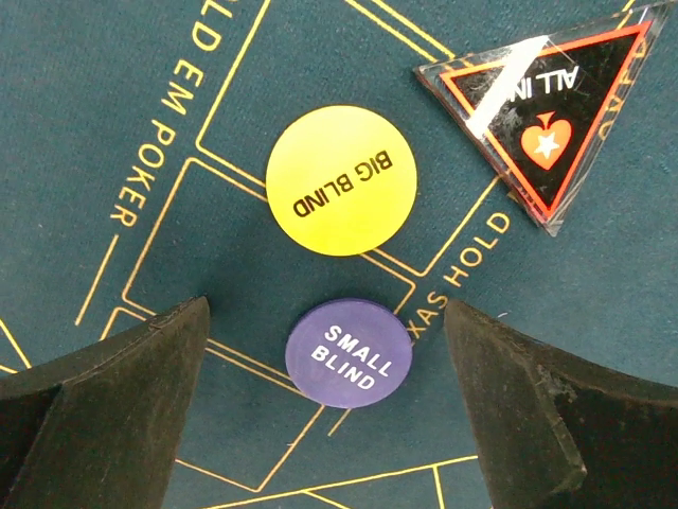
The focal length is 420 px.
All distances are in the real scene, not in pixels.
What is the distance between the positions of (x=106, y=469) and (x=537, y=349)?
0.317 feet

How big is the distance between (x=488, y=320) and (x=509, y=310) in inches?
1.68

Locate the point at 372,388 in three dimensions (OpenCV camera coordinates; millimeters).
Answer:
(16, 52, 164)

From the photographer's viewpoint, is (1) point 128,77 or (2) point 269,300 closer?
(1) point 128,77

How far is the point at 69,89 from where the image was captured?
0.402 feet

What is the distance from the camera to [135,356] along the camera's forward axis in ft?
0.30

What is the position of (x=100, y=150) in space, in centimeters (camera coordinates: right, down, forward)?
(-7.3, -3.4, 12.9)

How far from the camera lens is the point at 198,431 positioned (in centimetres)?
17.3

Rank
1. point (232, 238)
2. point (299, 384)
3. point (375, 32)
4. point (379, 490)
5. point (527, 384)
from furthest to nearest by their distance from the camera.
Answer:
point (379, 490) > point (299, 384) > point (232, 238) > point (375, 32) > point (527, 384)

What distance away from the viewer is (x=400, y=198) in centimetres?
13.5

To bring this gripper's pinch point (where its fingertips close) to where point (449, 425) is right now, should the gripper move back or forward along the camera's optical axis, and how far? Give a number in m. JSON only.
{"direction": "forward", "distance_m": 0.027}

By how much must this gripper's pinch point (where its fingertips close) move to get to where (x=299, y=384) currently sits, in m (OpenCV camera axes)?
(-0.011, 0.031, 0.013)

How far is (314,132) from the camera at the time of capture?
127mm

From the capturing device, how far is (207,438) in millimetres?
175

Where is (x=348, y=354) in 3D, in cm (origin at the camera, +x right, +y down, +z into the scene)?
(0.6, 3.7, 15.8)

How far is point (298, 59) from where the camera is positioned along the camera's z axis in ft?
0.40

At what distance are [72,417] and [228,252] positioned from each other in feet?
0.26

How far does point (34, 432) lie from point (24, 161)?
4.06 inches

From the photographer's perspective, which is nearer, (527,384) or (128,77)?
(527,384)

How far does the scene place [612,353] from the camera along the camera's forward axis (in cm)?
16.5

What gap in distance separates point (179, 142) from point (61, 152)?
1.47 inches

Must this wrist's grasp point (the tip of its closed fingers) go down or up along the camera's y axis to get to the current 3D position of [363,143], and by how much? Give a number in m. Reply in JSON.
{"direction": "up", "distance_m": 0.053}

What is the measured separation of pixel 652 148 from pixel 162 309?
0.578 feet

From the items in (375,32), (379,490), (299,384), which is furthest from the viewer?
(379,490)

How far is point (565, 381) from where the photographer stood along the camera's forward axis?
0.253 feet

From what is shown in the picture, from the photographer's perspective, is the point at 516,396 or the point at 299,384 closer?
the point at 516,396

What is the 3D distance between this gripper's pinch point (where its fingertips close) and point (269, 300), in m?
0.02
